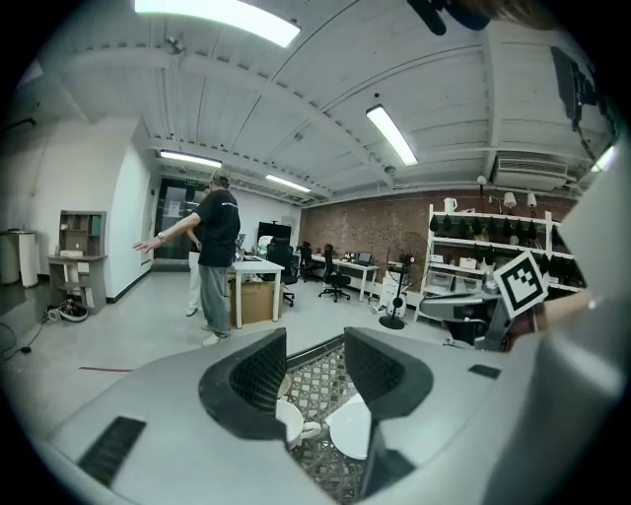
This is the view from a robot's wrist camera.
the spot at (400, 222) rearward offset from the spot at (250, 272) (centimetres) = 140
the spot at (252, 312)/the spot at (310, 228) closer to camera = spot at (252, 312)
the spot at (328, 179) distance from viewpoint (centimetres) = 357
